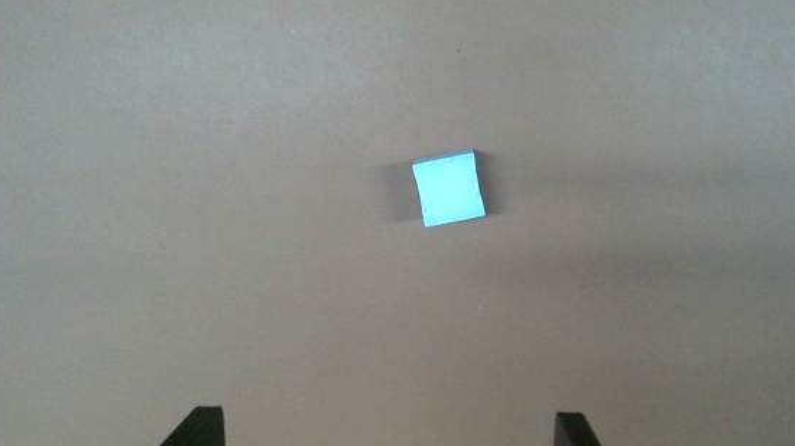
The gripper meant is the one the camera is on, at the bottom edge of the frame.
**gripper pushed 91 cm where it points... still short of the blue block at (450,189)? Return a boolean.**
false

